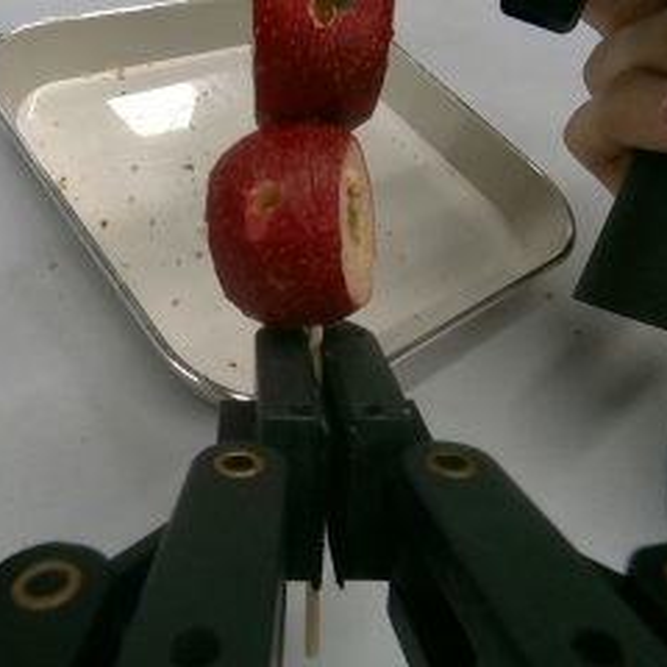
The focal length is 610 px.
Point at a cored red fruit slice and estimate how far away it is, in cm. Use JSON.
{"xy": [290, 204], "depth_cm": 7.9}
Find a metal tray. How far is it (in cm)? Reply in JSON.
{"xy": [118, 87], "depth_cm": 20.4}
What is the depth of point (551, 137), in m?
0.26
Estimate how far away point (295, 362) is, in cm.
8.7
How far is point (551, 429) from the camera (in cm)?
16.7
